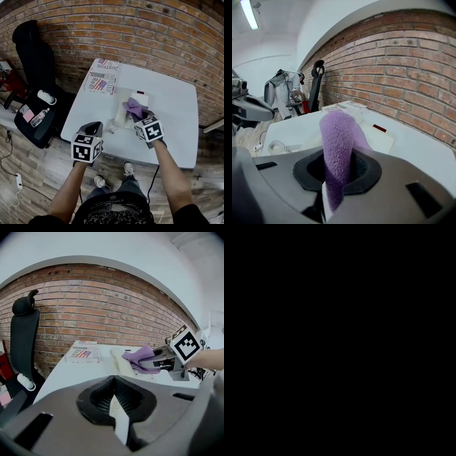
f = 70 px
The actual distance between the phone at (382, 138) and the cloth at (337, 136) is close to 0.139 m.
Out of the cloth at (337, 136) and the phone at (382, 138), the one further from the camera is the phone.
Relative to the spot at (303, 141), the spot at (327, 108) is further back by 0.176 m.
From where the picture was taken, the spot at (363, 80) is about 0.455 m away.
Between the spot at (285, 84) and the spot at (284, 137), the one that lies farther from the camera is the spot at (285, 84).
